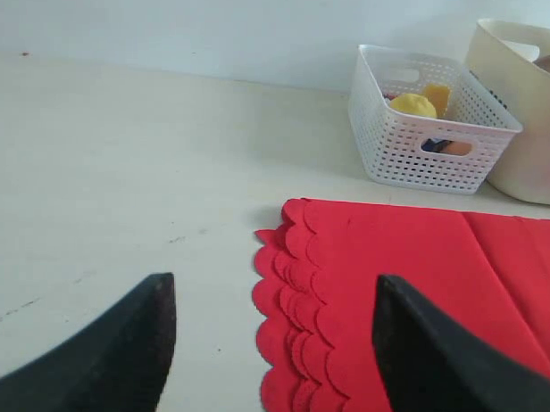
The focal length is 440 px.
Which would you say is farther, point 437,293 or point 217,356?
point 437,293

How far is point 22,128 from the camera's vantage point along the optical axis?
468 millimetres

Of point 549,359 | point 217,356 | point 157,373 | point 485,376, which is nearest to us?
point 485,376

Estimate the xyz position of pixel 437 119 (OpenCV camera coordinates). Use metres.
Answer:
(0.161, -0.085, 0.433)

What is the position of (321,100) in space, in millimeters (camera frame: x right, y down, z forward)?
(70, -157, 648)

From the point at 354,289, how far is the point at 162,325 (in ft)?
0.882

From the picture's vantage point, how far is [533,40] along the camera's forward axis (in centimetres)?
62.2

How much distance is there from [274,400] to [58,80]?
0.492 metres

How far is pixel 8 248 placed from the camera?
1.117 ft

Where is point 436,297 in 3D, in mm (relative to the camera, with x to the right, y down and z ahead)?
(131, 74, 363)

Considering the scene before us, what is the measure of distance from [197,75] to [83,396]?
62.7 centimetres

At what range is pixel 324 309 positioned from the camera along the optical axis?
336 millimetres

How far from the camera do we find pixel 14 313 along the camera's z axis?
298 mm

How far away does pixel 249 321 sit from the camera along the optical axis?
1.055 ft

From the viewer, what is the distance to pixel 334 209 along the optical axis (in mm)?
421

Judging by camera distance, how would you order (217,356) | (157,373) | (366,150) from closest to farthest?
(157,373), (217,356), (366,150)

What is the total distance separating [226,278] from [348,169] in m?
0.224

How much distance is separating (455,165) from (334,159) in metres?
0.133

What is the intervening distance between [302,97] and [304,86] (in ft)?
0.114

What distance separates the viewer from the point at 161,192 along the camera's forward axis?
0.420 m

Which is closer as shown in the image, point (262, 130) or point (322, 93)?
point (262, 130)

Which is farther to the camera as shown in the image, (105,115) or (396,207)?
(105,115)

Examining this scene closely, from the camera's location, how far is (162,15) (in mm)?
589
